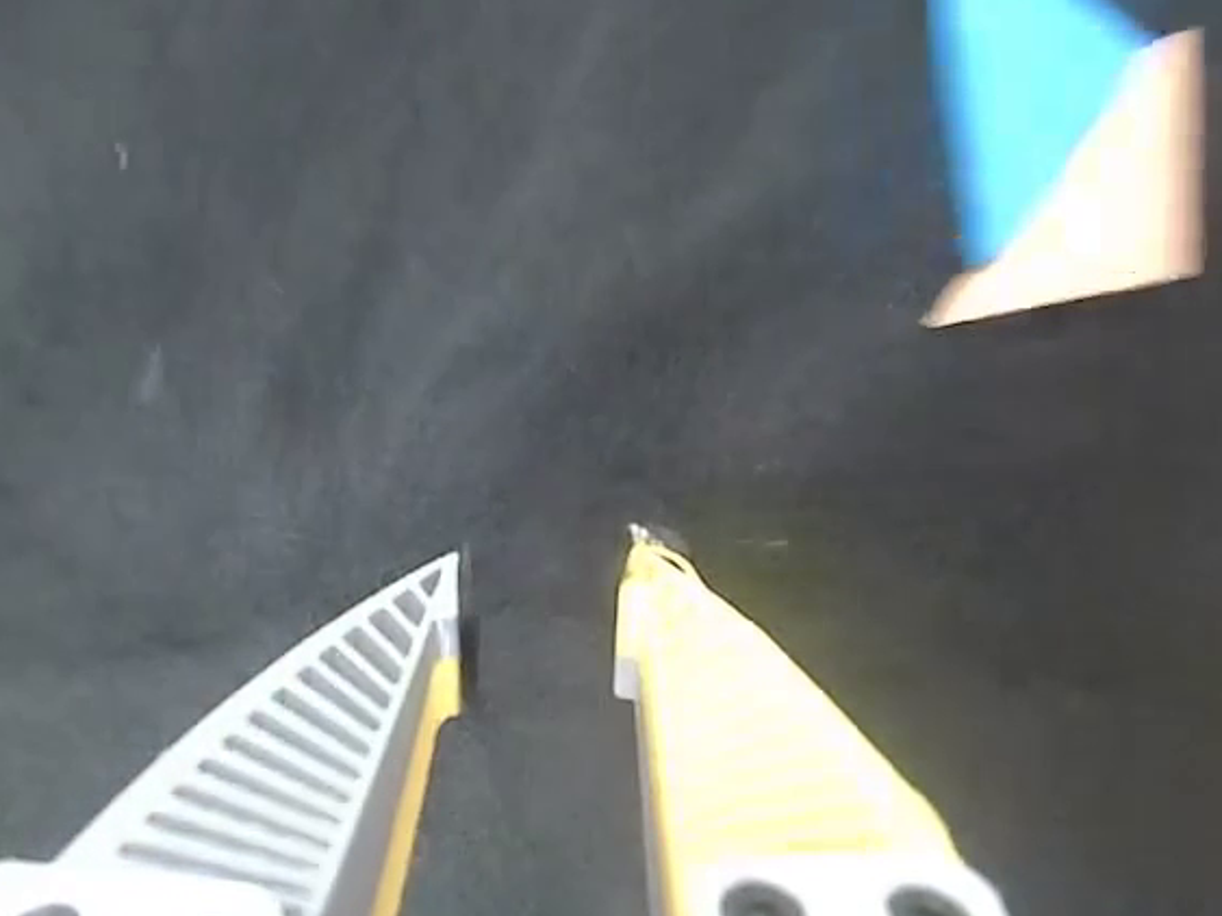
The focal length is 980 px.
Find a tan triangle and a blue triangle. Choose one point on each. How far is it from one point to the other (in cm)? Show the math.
Tan triangle: at (1099, 229), depth ≈ 16.2 cm
Blue triangle: at (1023, 87), depth ≈ 15.8 cm
Offset in the image plane ≈ 2.6 cm
Depth offset = 16.2 − 15.8 = 0.4 cm
Straight-line distance = √(offset in the image plane² + depth offset²) = √(2.6² + 0.4²) = 2.6 cm
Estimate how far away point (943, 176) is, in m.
0.162
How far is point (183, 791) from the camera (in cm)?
8.5
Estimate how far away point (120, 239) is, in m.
0.162
